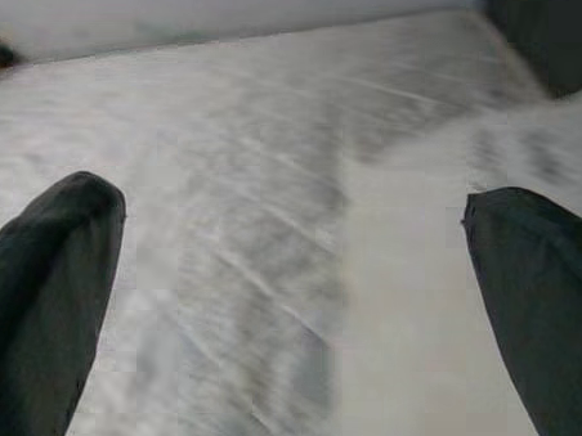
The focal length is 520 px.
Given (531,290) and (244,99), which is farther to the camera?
(244,99)

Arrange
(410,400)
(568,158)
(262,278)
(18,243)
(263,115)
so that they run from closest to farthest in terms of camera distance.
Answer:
(18,243) → (410,400) → (568,158) → (262,278) → (263,115)

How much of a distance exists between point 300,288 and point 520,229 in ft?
1.638

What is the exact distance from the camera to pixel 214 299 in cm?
58.3

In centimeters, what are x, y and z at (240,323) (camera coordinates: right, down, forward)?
(-5.4, 10.9, 55.0)

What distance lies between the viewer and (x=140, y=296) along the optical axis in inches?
23.57

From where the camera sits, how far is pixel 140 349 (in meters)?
0.539

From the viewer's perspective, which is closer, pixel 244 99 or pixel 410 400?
pixel 410 400

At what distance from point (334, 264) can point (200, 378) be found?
19.6 cm

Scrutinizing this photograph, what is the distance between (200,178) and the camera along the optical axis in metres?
0.783

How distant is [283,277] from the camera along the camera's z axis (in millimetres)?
595

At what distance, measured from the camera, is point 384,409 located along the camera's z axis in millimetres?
328

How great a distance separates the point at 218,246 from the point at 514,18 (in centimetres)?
68.8

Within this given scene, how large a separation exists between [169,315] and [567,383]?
0.528 metres

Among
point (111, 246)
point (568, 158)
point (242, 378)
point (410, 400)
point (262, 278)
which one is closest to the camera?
point (111, 246)

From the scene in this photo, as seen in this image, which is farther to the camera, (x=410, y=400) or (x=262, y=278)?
(x=262, y=278)

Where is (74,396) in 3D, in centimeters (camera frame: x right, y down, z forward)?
(-3.2, 2.7, 7.8)

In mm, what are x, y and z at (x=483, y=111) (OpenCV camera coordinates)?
(299, -167, 822)

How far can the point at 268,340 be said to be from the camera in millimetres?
529

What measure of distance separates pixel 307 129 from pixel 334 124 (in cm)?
4.5

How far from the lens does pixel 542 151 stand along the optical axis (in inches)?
16.69

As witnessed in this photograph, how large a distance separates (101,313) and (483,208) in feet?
0.239

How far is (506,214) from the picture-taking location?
9.2 centimetres
